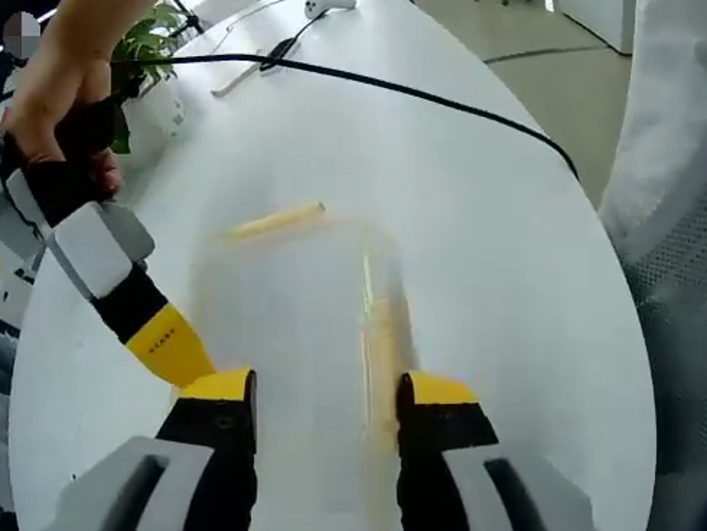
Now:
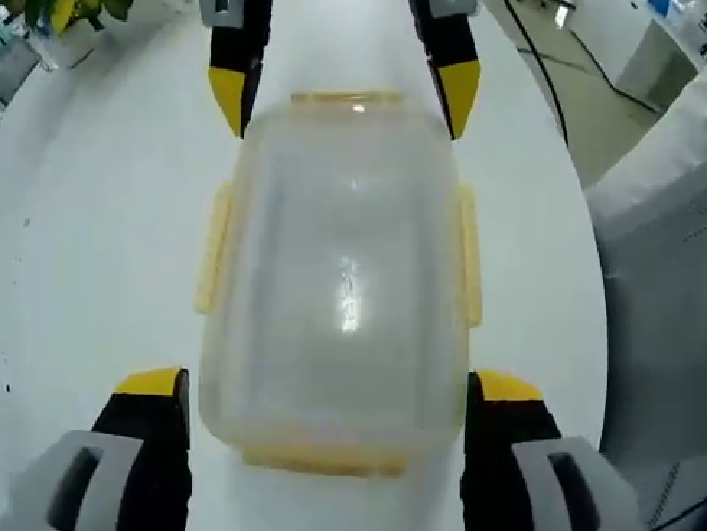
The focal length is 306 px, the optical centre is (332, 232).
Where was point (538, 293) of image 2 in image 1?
[550, 359]
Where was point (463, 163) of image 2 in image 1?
[443, 233]
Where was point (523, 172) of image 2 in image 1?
[515, 218]
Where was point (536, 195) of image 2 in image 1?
[534, 240]
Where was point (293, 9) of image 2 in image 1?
[269, 108]
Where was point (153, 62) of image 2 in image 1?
[161, 190]
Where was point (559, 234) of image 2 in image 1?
[570, 277]
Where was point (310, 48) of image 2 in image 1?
[285, 148]
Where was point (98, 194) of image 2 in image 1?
hidden
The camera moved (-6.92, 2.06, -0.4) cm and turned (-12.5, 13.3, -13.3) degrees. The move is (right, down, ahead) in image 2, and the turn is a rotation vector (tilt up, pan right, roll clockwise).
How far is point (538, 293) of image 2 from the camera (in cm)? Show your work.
Same point in image 1: (550, 359)
Lens distortion: too large to triangulate
Depth by eye: about 17.4 cm
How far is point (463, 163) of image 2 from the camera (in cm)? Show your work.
Same point in image 1: (443, 233)
Lens distortion: too large to triangulate
Depth by eye: about 21.7 cm
